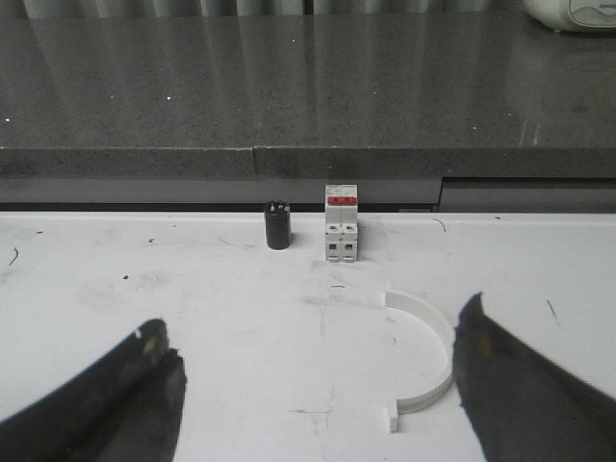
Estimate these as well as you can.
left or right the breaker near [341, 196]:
right
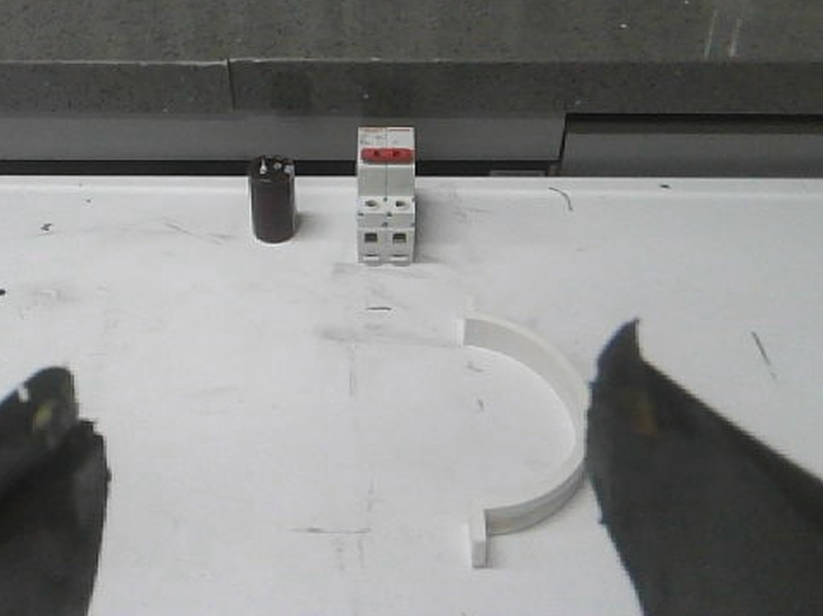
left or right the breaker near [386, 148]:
right
